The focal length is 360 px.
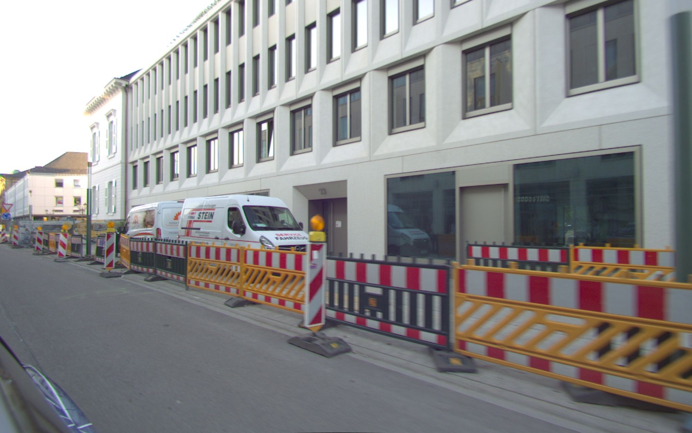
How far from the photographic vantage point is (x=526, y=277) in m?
8.63

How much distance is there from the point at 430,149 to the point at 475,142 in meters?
1.35

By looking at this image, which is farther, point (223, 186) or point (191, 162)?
point (191, 162)

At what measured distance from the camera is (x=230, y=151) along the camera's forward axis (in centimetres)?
1915

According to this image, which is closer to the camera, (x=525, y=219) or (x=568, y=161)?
(x=568, y=161)

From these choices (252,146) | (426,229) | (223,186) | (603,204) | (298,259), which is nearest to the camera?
(298,259)

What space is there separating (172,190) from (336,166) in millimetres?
14881

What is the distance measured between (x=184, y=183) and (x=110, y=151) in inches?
598

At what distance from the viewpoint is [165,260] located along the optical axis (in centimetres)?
923

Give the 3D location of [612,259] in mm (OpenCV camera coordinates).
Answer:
(5139, 824, 6811)

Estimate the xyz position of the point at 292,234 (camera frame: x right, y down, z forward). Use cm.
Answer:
(-133, 53, 1005)

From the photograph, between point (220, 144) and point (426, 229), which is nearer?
point (426, 229)

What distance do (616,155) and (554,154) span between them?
3.82 ft

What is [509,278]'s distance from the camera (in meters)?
9.09

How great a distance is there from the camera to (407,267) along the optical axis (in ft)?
36.2

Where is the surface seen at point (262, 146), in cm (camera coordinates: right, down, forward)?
(-385, -330, 1766)

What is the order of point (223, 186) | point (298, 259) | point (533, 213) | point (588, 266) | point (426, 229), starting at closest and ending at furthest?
point (298, 259)
point (588, 266)
point (533, 213)
point (426, 229)
point (223, 186)

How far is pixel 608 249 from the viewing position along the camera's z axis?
6.83 meters

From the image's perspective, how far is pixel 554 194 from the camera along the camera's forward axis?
8.30 m

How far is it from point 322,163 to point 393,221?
387 centimetres

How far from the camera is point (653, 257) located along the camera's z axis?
639 cm

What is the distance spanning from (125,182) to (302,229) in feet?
83.7

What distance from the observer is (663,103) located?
279 inches
